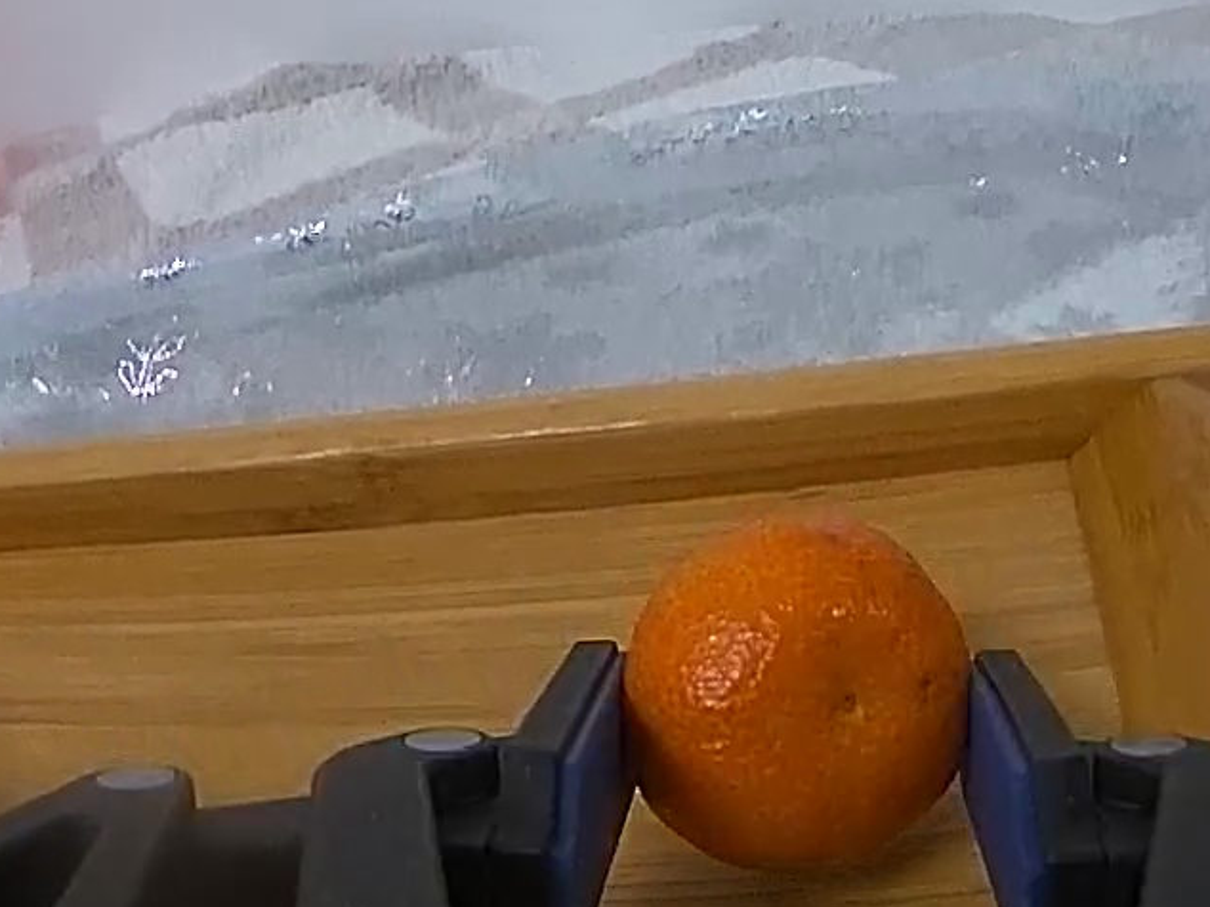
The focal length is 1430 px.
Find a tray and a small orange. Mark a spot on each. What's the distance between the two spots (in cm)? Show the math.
Tray: at (1117, 514), depth ≈ 20.8 cm
Small orange: at (798, 661), depth ≈ 13.2 cm
Offset in the image plane ≈ 4.7 cm
Depth offset = 20.8 - 13.2 = 7.6 cm
Total distance = sqrt(offset in the image plane^2 + depth offset^2) = sqrt(4.7^2 + 7.6^2) = 8.9 cm
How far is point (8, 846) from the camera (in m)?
0.077
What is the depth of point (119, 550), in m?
0.235
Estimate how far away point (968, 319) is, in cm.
29.0
